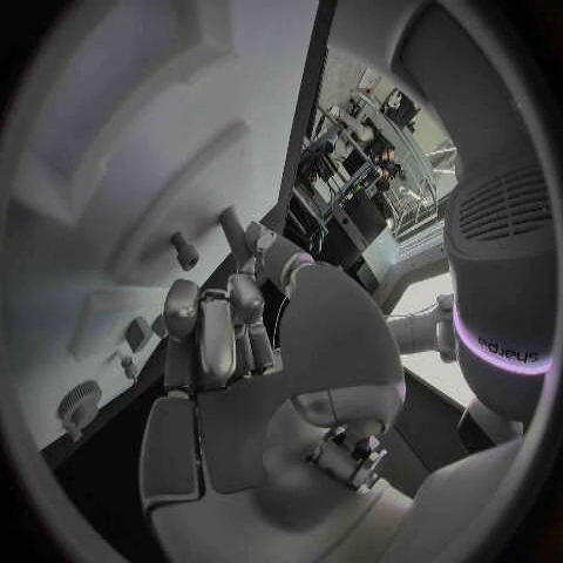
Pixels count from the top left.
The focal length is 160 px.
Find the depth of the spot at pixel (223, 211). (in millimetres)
124
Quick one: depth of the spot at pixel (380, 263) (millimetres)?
3372
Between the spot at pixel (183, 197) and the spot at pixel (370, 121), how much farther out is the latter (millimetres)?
1634
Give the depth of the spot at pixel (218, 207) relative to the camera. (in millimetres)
114
